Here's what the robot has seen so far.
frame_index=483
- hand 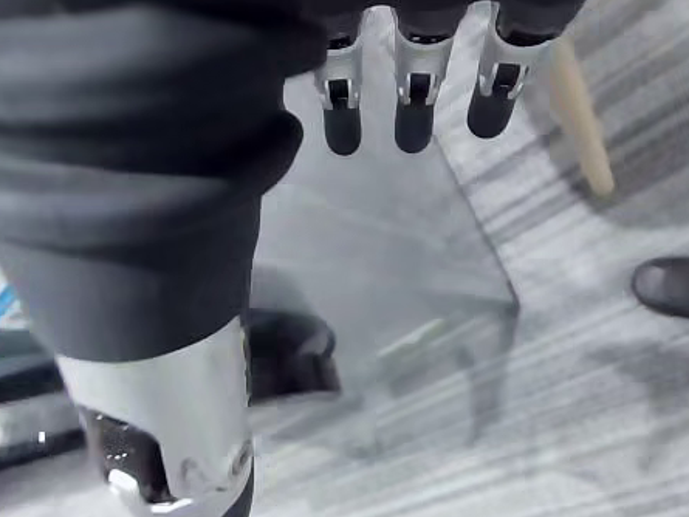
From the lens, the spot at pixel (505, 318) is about 61.1 cm away.
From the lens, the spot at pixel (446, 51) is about 14.2 cm away.
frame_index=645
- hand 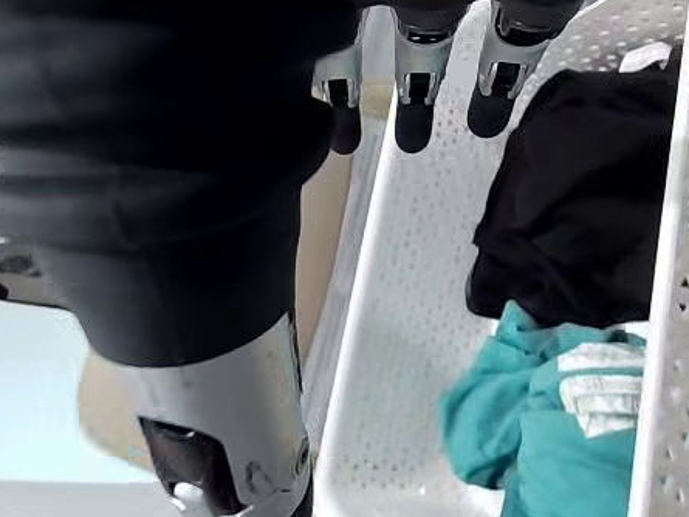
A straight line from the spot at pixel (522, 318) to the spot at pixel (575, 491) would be 14.1 cm long.
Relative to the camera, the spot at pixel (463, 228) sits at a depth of 39.0 cm.
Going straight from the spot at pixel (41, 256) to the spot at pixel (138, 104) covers 2.1 cm.
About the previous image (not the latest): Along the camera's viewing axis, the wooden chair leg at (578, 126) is 38.6 cm out.
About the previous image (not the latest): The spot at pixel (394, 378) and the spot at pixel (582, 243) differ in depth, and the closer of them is the spot at pixel (582, 243).
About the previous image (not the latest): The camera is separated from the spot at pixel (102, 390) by 5.7 cm.
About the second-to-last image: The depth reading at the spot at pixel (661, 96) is 53.1 cm.
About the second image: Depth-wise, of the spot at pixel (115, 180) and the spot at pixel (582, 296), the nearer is the spot at pixel (115, 180).
